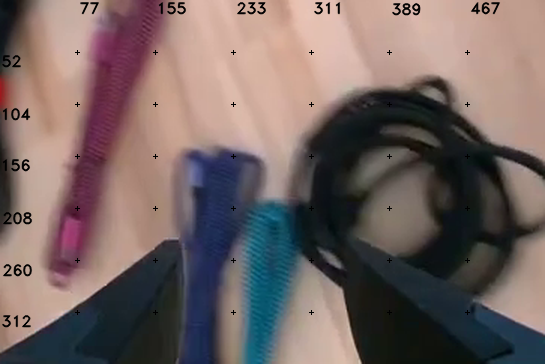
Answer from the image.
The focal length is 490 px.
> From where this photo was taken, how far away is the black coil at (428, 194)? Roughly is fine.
The picture puts the black coil at (428, 194) at a depth of 0.21 m.
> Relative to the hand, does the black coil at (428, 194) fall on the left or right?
To grasp the black coil at (428, 194), the jaws have to slide right.
